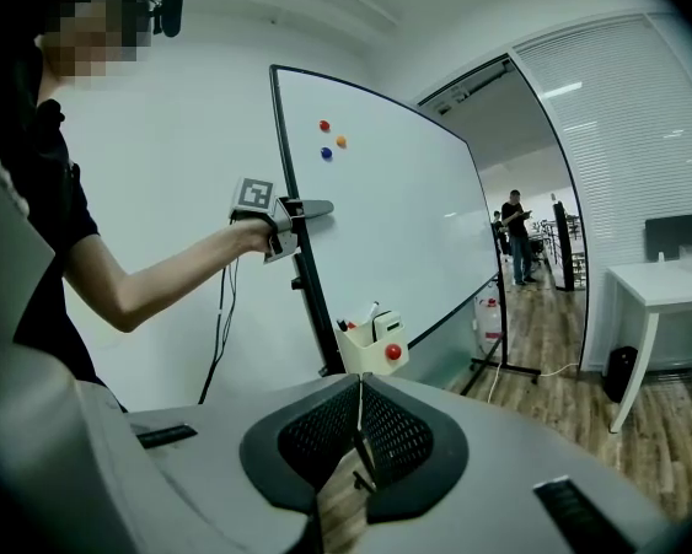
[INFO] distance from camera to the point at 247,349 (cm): 68.0
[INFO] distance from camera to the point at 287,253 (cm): 34.6
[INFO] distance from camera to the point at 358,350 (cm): 31.6
